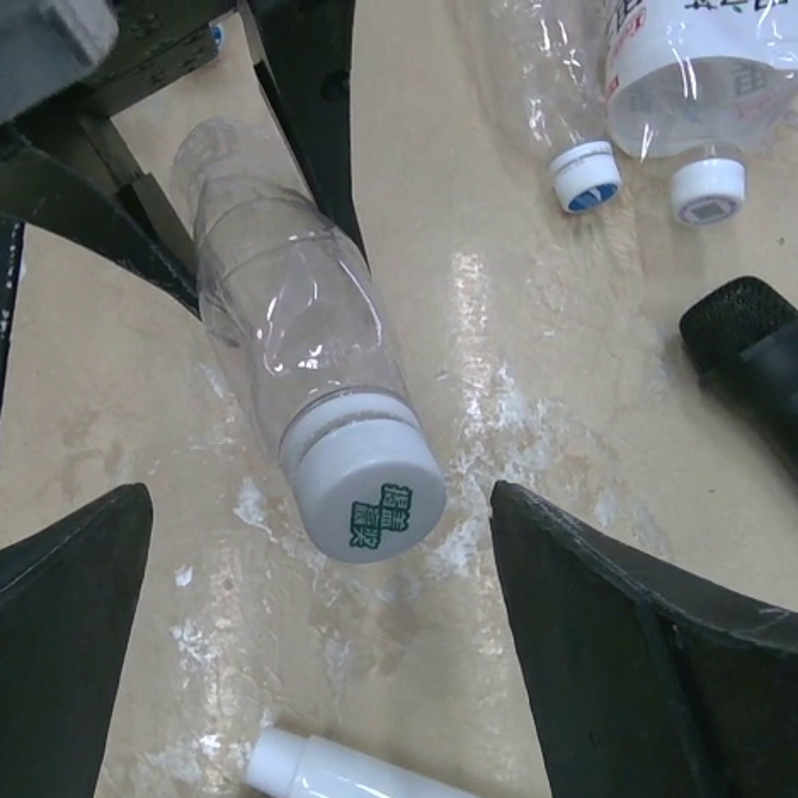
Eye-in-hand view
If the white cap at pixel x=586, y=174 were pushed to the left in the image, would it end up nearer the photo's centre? Yes
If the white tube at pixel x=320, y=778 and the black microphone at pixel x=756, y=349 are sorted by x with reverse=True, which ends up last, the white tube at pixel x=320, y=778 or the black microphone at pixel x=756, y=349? The white tube
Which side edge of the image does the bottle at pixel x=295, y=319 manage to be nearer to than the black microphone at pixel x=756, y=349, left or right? Left
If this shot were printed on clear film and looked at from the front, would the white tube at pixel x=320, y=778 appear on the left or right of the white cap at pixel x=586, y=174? Left
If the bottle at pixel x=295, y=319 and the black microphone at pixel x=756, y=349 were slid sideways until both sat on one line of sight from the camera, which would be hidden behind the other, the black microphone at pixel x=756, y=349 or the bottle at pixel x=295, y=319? The black microphone
